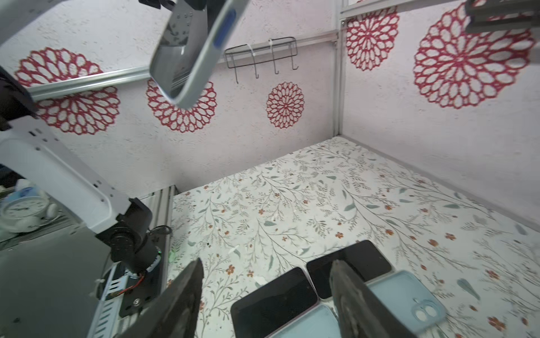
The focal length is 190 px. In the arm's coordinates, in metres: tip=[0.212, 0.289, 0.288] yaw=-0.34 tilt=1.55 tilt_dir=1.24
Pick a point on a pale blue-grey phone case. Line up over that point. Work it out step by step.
Pale blue-grey phone case: pixel (402, 292)
Going straight down, the gripper lands: below the picture
Gap right in the picture ≈ 0.188 m
Gap up in the picture ≈ 0.125 m
Picture right, in the arm's axes = (cos(yaw), sin(yaw)) = (cos(-0.34), sin(-0.34)) = (0.943, -0.333)
Picture up, in the arm's axes = (-sin(yaw), cos(yaw)) = (0.333, 0.943)
Move = gap right * picture right + gap up * picture up = 0.188 * (0.943, -0.333) + 0.125 * (0.333, 0.943) = (0.219, 0.055) m
New position = tip + move = (0.212, 0.289) + (0.219, 0.055) = (0.431, 0.344) m
Length of the move = sqrt(0.219^2 + 0.055^2) = 0.226 m
Already lined up (within 0.02 m)? 0.226 >= 0.02, so no
